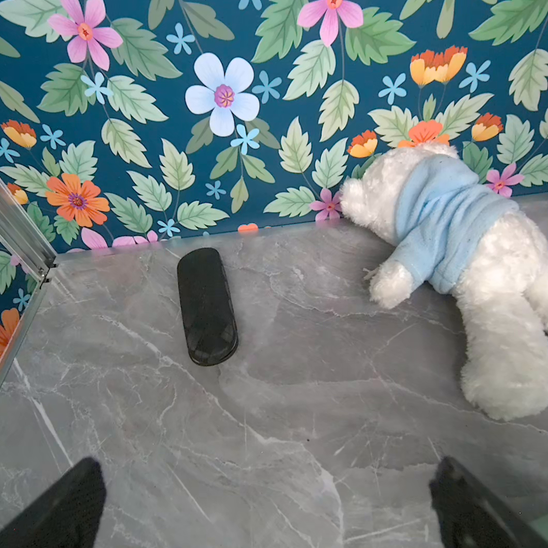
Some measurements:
**How should I move, left or right, to get my gripper in line with the black oblong case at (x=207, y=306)?**
left

**Tell me how much farther the gripper must advance to line up with the black oblong case. Use inches. Round it.**
11

